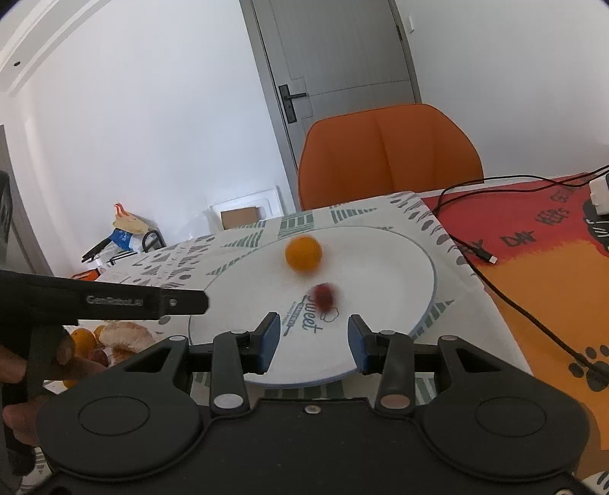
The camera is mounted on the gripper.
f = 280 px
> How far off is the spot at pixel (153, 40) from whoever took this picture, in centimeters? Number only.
122
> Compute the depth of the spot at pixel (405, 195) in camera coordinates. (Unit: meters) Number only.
0.45
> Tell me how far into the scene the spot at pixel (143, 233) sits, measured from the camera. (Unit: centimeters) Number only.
166
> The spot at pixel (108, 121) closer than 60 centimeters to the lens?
no
